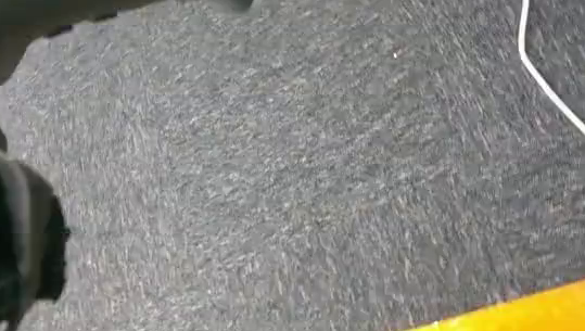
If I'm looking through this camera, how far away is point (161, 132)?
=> ~100.1 centimeters
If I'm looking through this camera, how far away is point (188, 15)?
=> ~98.7 centimeters
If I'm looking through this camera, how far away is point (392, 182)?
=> ~68.6 centimeters
